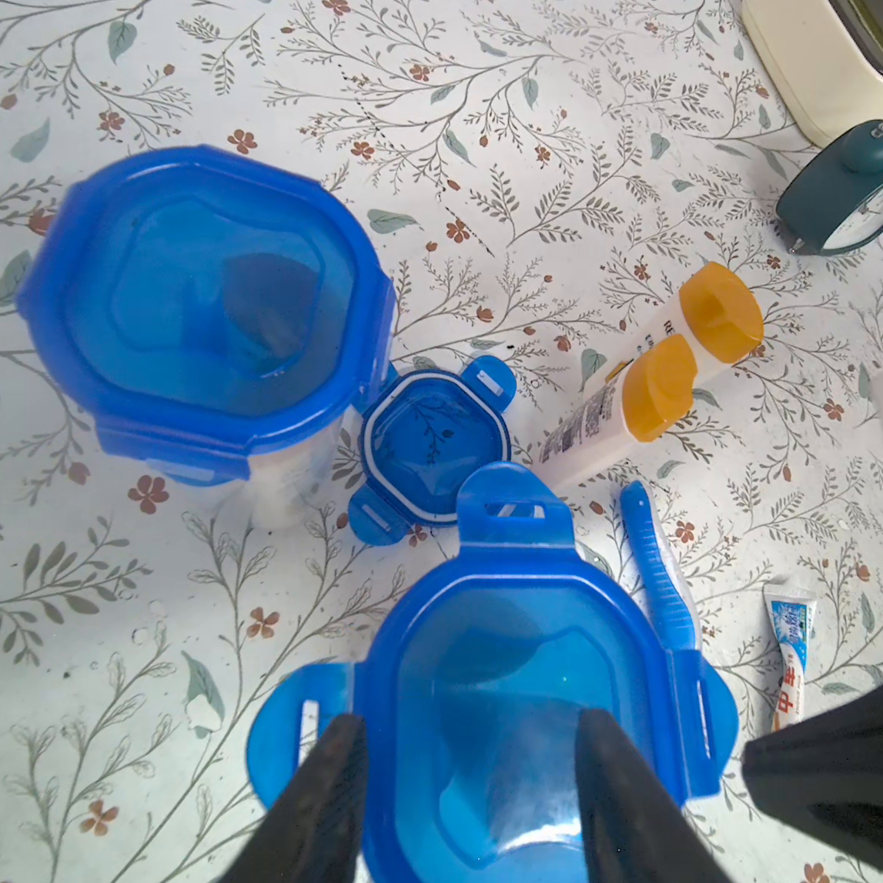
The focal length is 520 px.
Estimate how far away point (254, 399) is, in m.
0.134
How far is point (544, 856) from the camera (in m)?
0.109
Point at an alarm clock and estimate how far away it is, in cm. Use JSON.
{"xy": [852, 188], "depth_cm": 39.4}
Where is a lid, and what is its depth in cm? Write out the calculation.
Location: (205, 297)
Edges: (66, 392), (346, 210)
Span in the image = √((346 − 66)² + (392 − 210)²) = 334 px
True span ≈ 8.5 cm
Distance from the camera = focal length × true span / span in the image = 520 × 8.5 / 334 = 13.2 cm
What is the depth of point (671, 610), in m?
0.287
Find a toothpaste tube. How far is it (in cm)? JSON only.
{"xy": [791, 605], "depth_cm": 31.6}
